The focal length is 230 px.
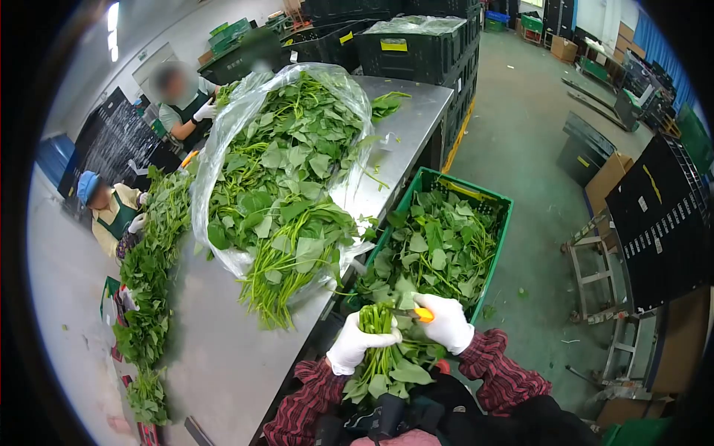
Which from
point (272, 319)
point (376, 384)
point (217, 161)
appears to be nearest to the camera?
point (376, 384)

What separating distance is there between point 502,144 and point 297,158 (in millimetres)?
1710

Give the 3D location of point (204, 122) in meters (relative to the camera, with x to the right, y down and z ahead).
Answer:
(-1.061, -0.692, 0.974)

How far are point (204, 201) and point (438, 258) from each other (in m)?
0.719

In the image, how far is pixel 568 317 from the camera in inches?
39.38

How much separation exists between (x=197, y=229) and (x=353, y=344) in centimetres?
54.9

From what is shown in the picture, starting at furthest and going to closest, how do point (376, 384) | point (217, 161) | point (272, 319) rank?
point (217, 161) > point (272, 319) > point (376, 384)

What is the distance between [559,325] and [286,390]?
4.884 feet

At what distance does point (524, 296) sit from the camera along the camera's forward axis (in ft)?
3.854

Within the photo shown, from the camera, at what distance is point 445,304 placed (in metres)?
0.342

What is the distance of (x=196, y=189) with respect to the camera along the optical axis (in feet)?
1.582

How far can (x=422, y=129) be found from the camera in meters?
0.671

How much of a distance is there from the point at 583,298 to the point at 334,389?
1486 millimetres

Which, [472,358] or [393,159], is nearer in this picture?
[472,358]

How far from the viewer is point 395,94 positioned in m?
0.768

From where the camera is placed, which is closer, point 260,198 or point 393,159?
point 260,198

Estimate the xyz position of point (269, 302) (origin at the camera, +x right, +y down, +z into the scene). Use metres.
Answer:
(-0.239, 0.149, 0.449)

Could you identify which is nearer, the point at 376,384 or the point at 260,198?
the point at 376,384

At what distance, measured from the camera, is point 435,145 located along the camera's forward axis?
1.074 metres

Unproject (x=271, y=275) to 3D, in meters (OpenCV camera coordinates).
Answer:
(-0.215, 0.084, 0.426)

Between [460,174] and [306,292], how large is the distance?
1390 millimetres

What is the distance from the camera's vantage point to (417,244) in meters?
0.708

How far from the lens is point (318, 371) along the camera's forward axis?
0.306m
